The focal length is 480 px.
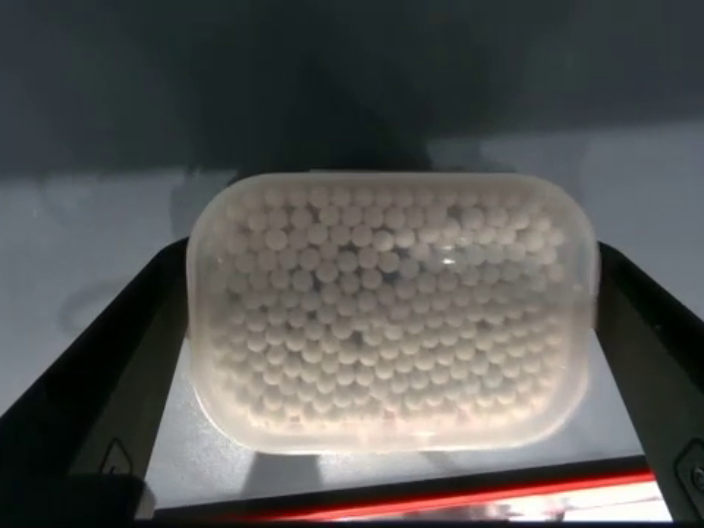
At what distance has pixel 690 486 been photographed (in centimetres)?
8.3

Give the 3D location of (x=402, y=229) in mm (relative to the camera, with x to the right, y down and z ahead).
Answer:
(11, -7, 106)

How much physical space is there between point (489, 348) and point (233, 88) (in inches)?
5.27

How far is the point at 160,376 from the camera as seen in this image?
10.1 centimetres

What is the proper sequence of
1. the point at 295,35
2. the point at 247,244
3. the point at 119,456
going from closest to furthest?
the point at 119,456 < the point at 247,244 < the point at 295,35

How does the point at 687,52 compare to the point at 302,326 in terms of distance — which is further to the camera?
the point at 687,52

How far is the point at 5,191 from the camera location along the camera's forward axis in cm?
18.0

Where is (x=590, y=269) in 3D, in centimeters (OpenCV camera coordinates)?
(5.3, 0.1, 10.7)

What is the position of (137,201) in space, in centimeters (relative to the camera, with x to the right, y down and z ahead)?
(-8.1, -2.3, 18.2)

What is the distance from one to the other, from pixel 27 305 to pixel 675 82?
0.264 metres

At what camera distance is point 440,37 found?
0.597 ft

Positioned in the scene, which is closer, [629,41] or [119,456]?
[119,456]

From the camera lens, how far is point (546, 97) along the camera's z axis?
7.30 inches

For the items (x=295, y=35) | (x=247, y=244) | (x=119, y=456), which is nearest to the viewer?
(x=119, y=456)

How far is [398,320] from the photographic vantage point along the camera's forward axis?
0.352ft

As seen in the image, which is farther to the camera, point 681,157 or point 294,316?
point 681,157

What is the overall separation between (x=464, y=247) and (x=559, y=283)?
0.075 feet

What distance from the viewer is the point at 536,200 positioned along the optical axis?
0.106m

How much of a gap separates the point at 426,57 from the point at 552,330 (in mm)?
120

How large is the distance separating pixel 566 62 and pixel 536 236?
11.4 centimetres

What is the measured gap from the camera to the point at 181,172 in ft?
0.597

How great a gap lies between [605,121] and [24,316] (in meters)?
0.235

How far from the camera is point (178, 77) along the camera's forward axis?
7.06 inches
